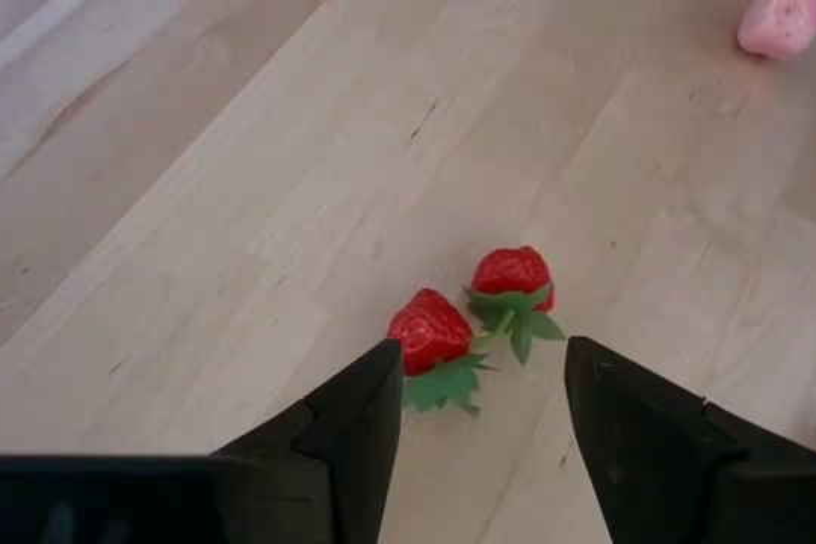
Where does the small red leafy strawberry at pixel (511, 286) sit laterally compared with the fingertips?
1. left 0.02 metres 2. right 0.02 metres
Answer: 2
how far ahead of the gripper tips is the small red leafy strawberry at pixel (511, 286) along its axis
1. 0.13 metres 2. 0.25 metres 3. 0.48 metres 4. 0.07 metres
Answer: 4
